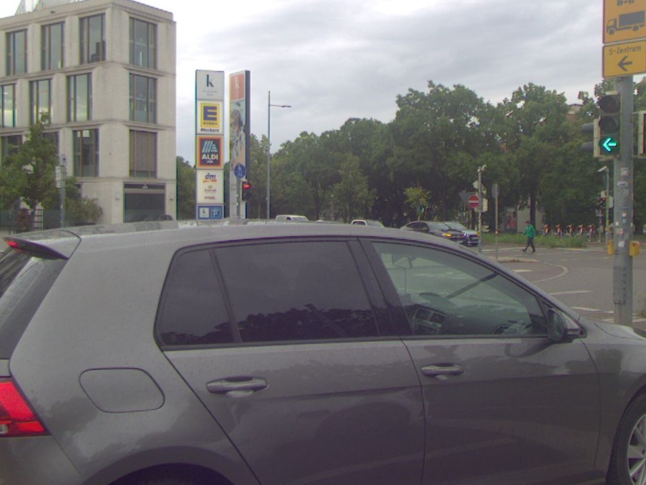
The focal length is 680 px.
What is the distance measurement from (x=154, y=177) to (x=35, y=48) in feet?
43.4

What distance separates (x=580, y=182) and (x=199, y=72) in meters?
34.4

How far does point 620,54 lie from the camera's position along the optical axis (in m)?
9.50

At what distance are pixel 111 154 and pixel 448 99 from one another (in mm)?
30440

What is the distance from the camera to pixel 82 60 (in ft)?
157

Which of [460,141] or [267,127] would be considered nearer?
[267,127]

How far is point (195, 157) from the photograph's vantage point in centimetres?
3871

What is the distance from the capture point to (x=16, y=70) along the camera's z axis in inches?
2023

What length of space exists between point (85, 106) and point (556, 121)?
40.7 meters

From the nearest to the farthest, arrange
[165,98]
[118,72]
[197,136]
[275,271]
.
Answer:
[275,271] → [197,136] → [118,72] → [165,98]

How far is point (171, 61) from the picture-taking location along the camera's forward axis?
51.7 m

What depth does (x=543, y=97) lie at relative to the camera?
232 feet

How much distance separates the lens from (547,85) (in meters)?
74.2

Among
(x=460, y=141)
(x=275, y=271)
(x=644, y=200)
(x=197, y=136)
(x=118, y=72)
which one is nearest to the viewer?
(x=275, y=271)

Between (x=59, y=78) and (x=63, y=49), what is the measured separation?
6.83 feet

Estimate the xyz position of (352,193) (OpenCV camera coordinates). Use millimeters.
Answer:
(2468, -4080, 58684)

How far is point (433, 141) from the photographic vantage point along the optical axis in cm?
7078

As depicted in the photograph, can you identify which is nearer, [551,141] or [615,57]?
[615,57]

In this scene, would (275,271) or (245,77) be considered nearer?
(275,271)

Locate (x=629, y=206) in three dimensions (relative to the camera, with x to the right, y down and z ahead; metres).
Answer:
(23.88, -2.75, 54.23)

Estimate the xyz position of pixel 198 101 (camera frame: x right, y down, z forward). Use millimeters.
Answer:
(-7214, -7813, 38531)

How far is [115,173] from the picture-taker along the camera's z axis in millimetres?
47659

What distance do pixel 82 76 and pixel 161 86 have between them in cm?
660
